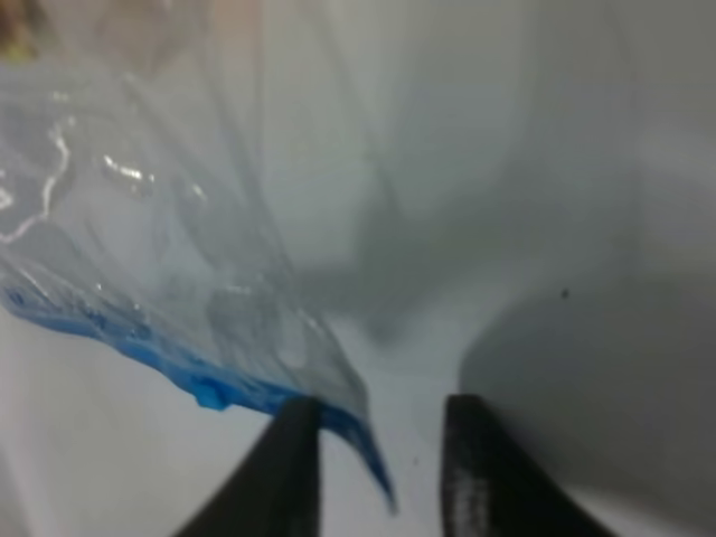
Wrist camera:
Query: distance camera pixel [587, 323]
Answer in centimetres. Format: JSON
Result: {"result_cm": 9.5}
Query: Between pixel [601, 511] and pixel [593, 20], what's the distance in centimetres? Format: JSON
Result: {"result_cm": 7.1}
Query: What is the true 3D distance from pixel [293, 227] to pixel [432, 66] in centimetres? Format: JSON
Result: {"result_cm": 4.7}
Query: Work out how far pixel [244, 34] is from pixel [587, 323]. Answer in centimetres. Format: JSON
Result: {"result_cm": 8.1}
Query: Would you say pixel [244, 34] or pixel [601, 511] is farther from the camera? Format: JSON
Result: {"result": "pixel [244, 34]"}
Query: Distance from camera: which is greater, pixel [593, 20] or pixel [293, 227]? Format: JSON
Result: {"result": "pixel [293, 227]"}
Query: I'd like the distance from the camera to pixel [324, 95]. Answer in centimetres. Format: JSON
Result: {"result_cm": 11.7}
